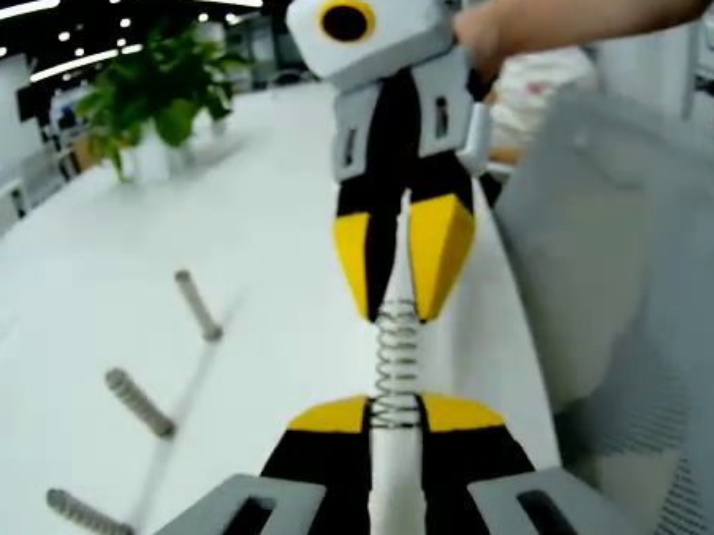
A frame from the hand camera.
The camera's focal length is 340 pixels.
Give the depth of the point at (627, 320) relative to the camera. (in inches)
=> 6.0 in or so.
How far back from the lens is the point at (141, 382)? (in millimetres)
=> The camera is 200 mm from the point at (141, 382).
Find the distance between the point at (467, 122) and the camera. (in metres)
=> The depth is 0.128 m.
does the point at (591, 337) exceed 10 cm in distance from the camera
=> yes
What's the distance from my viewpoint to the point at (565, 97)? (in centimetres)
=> That's 23.7 cm.
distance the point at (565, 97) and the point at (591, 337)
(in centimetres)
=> ~21.9 cm
